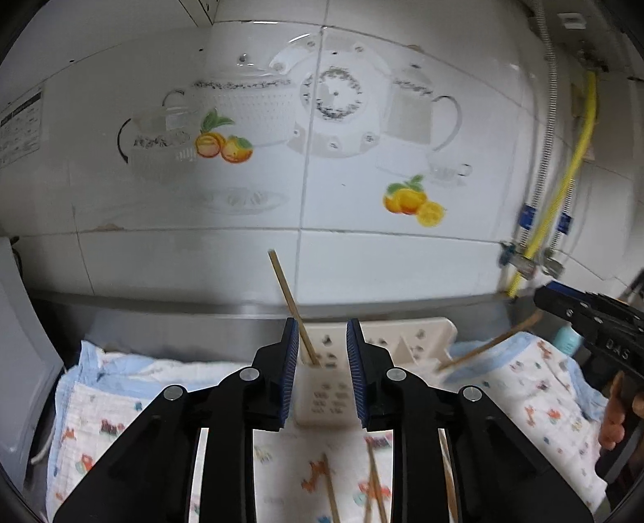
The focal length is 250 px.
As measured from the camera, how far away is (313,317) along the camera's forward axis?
1.097 ft

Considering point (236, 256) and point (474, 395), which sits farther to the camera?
point (236, 256)

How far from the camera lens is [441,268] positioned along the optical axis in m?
0.38

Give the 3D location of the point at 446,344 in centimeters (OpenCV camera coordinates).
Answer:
(16.3, 10.9, 29.2)

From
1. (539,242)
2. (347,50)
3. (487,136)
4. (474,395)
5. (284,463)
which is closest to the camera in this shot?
(474,395)

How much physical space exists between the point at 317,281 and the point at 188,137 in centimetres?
24.3

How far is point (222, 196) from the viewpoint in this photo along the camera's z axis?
0.871ft

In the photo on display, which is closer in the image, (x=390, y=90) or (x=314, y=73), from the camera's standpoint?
(x=314, y=73)

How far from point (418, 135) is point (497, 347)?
18.61 inches

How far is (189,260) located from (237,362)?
0.540ft

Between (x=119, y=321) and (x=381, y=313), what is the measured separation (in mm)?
392

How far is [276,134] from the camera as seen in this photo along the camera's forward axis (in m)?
0.25

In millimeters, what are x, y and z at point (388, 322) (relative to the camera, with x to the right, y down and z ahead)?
(80, 73, 289)

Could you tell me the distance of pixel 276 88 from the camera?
0.726 ft

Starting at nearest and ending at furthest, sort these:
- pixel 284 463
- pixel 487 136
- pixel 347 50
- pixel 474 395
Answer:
pixel 474 395, pixel 347 50, pixel 284 463, pixel 487 136

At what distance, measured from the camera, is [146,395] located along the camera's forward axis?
0.27 meters

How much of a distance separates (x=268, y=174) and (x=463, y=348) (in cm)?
47.0

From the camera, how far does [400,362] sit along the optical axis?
0.29m

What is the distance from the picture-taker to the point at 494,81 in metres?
0.24

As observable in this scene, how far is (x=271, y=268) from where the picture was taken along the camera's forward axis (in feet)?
1.05

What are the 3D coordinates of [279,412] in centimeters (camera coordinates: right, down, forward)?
(-1.4, 4.8, 7.0)

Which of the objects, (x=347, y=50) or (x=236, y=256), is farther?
(x=236, y=256)

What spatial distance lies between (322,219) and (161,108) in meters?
0.24
